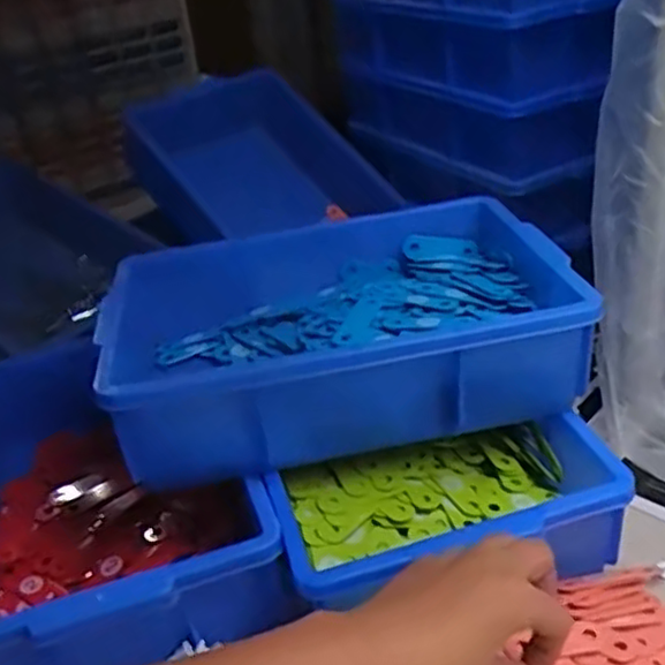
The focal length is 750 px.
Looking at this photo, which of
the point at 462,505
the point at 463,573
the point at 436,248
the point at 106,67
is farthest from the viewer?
the point at 106,67

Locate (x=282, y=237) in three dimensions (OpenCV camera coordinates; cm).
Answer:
(-5.0, -9.6, 76.3)

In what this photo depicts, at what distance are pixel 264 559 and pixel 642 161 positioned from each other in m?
0.422

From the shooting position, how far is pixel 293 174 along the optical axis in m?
1.445

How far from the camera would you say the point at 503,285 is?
0.675 metres

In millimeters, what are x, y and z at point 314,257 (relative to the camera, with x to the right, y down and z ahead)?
(-18, -75, 756)

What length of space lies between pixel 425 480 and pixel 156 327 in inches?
11.73

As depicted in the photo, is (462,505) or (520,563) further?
(462,505)

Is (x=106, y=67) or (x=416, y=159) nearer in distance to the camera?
(x=416, y=159)

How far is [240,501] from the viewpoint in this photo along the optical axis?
2.271ft

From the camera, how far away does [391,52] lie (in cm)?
91.5

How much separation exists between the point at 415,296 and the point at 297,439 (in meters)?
0.187

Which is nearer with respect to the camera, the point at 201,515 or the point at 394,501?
the point at 394,501

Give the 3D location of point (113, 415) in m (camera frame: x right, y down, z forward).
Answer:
(-0.152, 0.057, 0.522)

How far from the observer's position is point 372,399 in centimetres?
55.6

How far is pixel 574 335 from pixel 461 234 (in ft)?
0.762

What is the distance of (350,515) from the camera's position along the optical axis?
586 mm

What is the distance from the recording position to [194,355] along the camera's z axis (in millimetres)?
753

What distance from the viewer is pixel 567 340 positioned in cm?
55.4

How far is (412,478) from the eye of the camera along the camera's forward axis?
0.618m

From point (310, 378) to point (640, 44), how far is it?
346 mm

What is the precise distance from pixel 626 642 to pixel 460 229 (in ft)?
1.325

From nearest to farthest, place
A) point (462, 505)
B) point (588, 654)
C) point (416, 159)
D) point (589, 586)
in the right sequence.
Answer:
1. point (588, 654)
2. point (589, 586)
3. point (462, 505)
4. point (416, 159)
